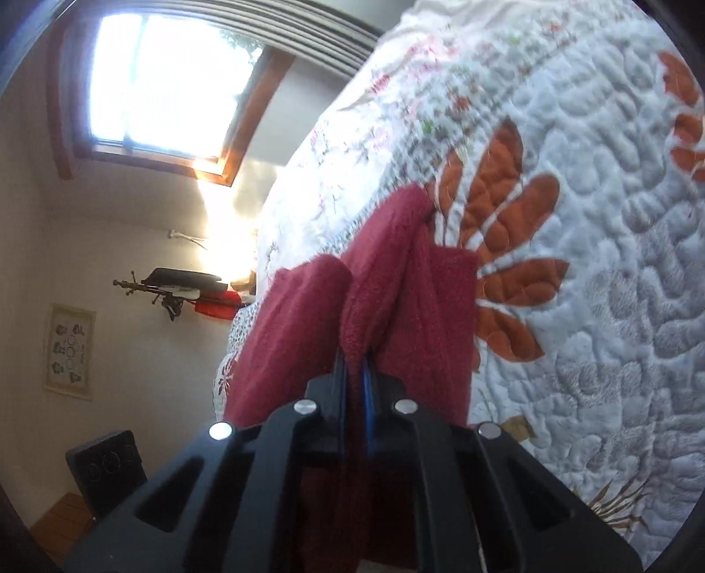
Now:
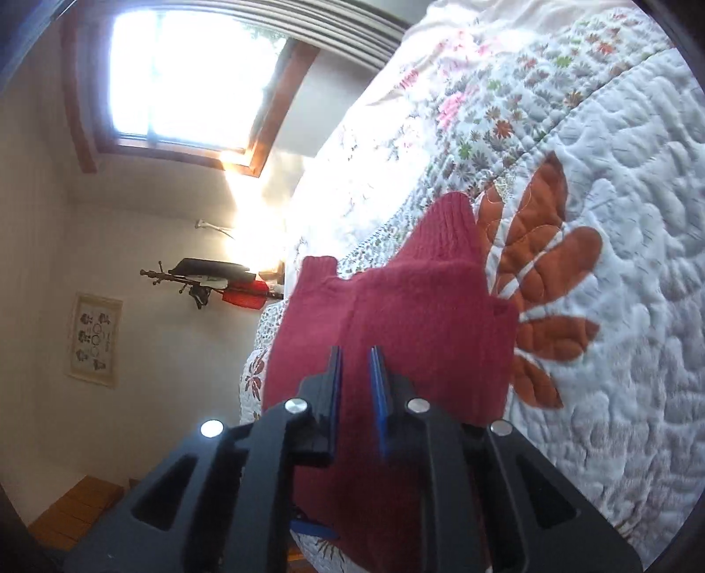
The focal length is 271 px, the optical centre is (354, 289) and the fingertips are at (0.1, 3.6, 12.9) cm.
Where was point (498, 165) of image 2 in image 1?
[458, 134]
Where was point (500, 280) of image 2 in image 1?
[464, 234]
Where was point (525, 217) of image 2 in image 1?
[484, 174]
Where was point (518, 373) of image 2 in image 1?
[491, 327]
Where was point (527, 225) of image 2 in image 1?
[487, 181]
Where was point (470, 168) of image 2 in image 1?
[432, 141]
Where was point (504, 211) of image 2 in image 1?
[464, 171]
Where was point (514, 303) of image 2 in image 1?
[480, 256]
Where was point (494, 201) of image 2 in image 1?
[454, 164]
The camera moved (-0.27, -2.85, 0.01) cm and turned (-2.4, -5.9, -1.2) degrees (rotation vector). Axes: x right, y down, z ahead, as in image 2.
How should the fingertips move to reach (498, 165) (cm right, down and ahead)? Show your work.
Match in image 1: (458, 134)
Lens distortion: too large to triangulate
Estimated depth ≈ 12.5 cm
Right of the camera ≈ 8.1 cm
Down from the camera ≈ -7.0 cm
From the fingertips = (right, down, depth) - fingertips = (8.1, -7.0, 12.5) - (0.1, 3.6, 12.9) = (8.0, -10.6, -0.4) cm
Between the fingers? no
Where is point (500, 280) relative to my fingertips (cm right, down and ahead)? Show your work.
Match in image 1: (464, 234)
Lens distortion: large, but it has little effect on this depth
With the camera's turn undone = (464, 234) rotated by (2.4, 5.9, 1.2) degrees = (501, 222)
Parallax in y = 222 - 280 = -58 px
Pixels from centre = 222 - 289 = -67 px
Depth = (focal length * move down - pixels from centre * move ahead) / parallax = (271 * (-2.85) - (-67) * 0.01) / (-58) = (-772.35 - (-0.67)) / (-58) = -771.68 / (-58) = 13.3 cm
Right of the camera ≈ 8.0 cm
Down from the camera ≈ -0.5 cm
From the fingertips = (right, down, depth) - fingertips = (8.0, -0.5, 13.3) - (0.1, 3.6, 12.9) = (7.9, -4.1, 0.4) cm
Between the fingers? no
